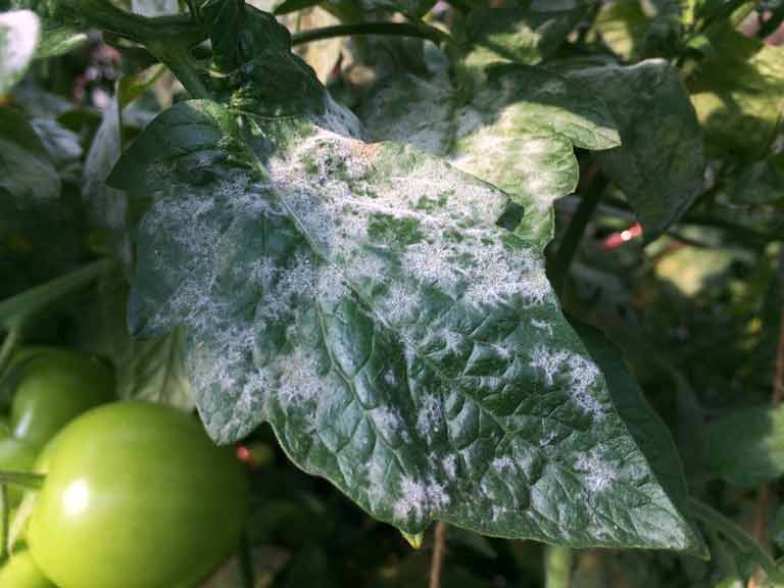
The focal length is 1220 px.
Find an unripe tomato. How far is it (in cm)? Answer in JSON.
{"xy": [137, 500], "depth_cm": 29.8}
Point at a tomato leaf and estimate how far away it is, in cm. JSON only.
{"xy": [378, 323], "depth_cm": 25.0}
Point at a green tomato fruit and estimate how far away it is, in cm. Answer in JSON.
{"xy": [57, 392], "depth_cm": 33.4}
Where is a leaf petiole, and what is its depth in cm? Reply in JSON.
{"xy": [375, 31], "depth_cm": 31.1}
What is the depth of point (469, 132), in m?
0.289
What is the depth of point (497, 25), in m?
0.301
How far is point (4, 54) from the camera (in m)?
0.234
